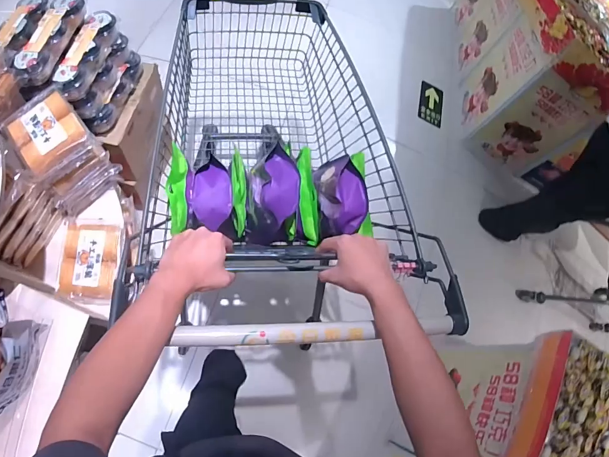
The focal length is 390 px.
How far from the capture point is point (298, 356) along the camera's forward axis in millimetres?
1374

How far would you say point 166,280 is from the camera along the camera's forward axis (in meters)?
0.448

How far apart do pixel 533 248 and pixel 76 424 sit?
1.917 meters

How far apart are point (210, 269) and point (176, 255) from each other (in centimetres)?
4.9

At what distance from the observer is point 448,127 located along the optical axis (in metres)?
1.793

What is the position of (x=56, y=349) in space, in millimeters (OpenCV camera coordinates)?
(-419, 202, 533)

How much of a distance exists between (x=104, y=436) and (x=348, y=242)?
39.8 cm

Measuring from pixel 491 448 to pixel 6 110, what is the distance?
1431mm

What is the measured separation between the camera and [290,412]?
50.77 inches

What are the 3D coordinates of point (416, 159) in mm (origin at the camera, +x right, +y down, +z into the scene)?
(548, -335, 1777)

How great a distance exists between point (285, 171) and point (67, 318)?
1.580ft

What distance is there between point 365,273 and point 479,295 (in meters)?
1.429

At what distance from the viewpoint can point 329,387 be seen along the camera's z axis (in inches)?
53.46

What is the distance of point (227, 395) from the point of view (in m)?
0.958

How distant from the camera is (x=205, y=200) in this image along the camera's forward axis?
722mm

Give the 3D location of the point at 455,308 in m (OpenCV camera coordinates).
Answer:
(0.238, 0.112, 0.554)

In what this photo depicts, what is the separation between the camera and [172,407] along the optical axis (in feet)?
3.785

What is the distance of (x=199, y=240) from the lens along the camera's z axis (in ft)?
1.651
